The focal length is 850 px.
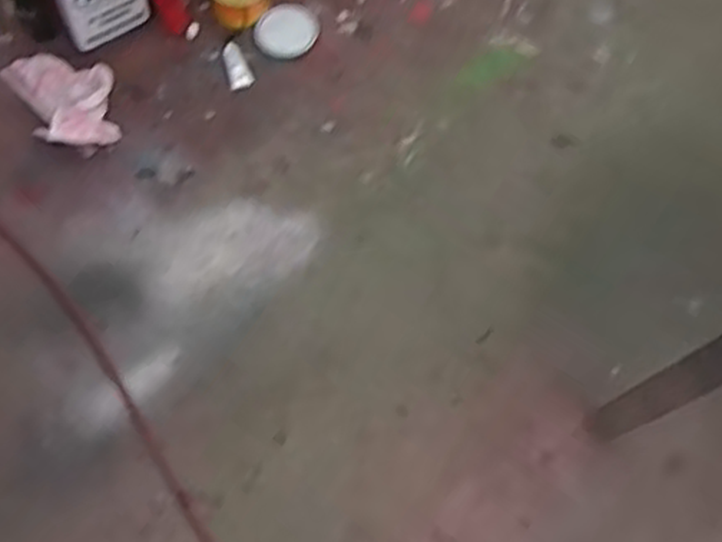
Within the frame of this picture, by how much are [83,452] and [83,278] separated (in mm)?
297

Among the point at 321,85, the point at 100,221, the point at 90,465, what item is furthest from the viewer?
the point at 321,85

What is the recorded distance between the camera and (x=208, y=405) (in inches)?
58.13

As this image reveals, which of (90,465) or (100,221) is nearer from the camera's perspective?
(90,465)

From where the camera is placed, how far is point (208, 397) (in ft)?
4.850

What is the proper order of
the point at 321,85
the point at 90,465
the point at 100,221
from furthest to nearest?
1. the point at 321,85
2. the point at 100,221
3. the point at 90,465

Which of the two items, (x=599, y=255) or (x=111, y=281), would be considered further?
(x=599, y=255)

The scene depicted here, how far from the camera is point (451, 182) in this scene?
1.706m

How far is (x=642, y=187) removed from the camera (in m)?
1.784

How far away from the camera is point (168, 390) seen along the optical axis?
1.456 m

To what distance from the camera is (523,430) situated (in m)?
1.503

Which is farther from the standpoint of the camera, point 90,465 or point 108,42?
point 108,42

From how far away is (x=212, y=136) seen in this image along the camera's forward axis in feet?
5.275

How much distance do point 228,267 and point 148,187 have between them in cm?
22.5

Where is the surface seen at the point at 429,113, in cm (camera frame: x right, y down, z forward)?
(13.2, -31.1, 170.1)

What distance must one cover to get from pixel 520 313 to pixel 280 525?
53.9 cm

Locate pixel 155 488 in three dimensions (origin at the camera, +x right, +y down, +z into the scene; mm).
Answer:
(-328, 343, 1365)

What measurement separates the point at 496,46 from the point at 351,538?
972mm

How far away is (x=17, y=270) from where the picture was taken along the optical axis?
1.435 metres

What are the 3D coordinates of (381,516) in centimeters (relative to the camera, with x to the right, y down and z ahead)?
(2.3, 37.0, 138.9)

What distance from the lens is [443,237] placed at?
1594 mm

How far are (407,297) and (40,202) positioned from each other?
2.285ft

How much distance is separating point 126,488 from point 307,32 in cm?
94.0
